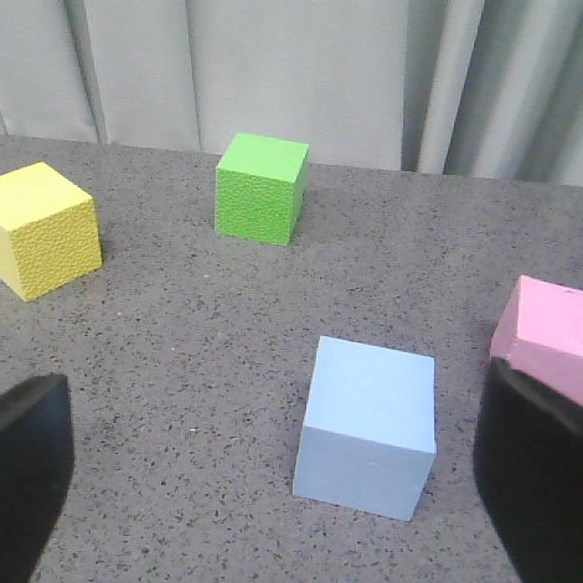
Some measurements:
[request] Trimming the picture from its right side, which would disappear sooner: the pink cube at (563,335) or the blue block at (367,437)?
[reply] the pink cube
[request] If a gradient fades the image to black at its bottom edge, which of the blue block at (367,437) or the yellow cube at (34,226) would be dimmed more?
[reply] the blue block
[request] To decrease the gap between the blue block at (367,437) and the yellow cube at (34,226) by moving only the blue block at (367,437), do I sweep it right or left in the image?
[reply] left
[request] To keep the yellow cube at (34,226) from colliding with the pink cube at (563,335), which sideways direction in the image should it not be moved, left or right?
[reply] right
